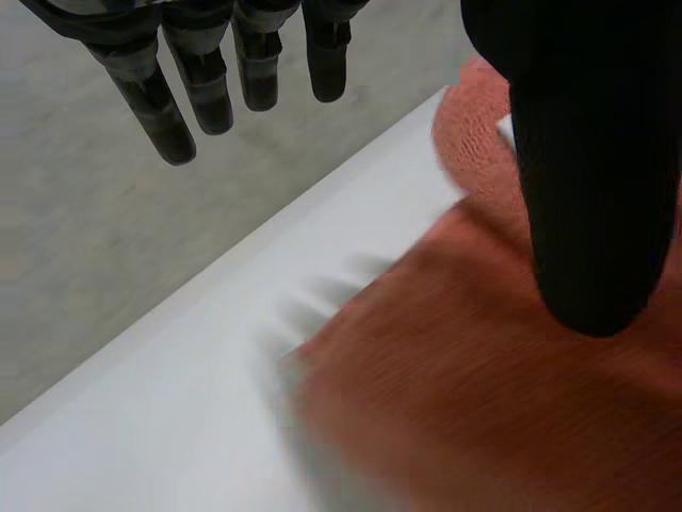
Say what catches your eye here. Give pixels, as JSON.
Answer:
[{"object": "cloth", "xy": [480, 405]}]

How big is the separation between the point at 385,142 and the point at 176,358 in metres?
0.41

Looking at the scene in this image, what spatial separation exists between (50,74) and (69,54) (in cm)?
3.2

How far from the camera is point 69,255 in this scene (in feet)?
1.71

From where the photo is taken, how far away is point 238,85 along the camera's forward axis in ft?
1.90

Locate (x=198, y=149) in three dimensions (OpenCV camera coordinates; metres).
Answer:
(-0.195, -0.149, 0.568)

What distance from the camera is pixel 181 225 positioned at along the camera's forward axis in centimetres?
57.1

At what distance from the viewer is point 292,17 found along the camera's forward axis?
60.2 cm

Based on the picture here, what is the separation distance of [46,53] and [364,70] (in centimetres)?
42.3

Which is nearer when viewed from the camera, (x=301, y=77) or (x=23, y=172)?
(x=23, y=172)

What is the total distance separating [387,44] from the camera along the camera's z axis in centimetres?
66.7

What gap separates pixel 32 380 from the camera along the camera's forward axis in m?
0.52

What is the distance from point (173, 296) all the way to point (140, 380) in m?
0.22

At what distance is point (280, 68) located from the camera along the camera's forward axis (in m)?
0.60

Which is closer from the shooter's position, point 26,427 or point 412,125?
point 26,427

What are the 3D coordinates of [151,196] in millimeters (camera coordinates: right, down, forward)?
(-252, -83, 551)

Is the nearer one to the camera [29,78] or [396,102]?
[29,78]

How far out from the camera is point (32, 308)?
1.676ft
